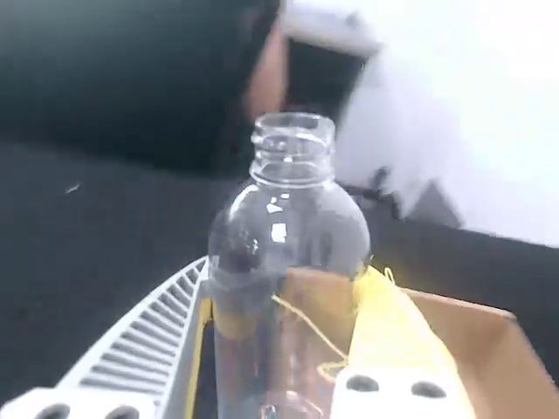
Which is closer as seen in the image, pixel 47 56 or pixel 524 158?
pixel 47 56

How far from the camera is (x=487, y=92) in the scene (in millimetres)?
1211

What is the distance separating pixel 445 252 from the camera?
43.6 cm

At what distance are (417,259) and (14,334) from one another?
0.355 metres

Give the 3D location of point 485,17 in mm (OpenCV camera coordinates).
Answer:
(690, -597, 1272)

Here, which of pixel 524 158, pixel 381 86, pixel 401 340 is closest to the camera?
pixel 401 340

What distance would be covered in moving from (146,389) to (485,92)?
1389 mm

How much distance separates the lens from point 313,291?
3.95 inches

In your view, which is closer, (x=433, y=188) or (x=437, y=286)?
(x=437, y=286)

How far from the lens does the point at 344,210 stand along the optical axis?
0.107m

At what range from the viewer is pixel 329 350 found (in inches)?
4.11

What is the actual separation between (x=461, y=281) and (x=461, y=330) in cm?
13.5

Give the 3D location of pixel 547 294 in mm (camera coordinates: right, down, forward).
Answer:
(290, 95, 416)

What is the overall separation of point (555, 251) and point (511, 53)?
2.841 feet

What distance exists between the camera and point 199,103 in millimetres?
577

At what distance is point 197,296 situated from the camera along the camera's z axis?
110 mm

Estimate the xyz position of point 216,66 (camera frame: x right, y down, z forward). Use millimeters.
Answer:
(-74, -191, 552)

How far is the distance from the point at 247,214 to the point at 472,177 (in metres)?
1.280

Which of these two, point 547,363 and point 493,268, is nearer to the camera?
point 547,363

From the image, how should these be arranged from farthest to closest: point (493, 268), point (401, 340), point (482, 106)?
point (482, 106)
point (493, 268)
point (401, 340)

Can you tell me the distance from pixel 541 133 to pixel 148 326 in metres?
1.129

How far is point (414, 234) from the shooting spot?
0.456m

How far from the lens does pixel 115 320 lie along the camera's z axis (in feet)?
0.890
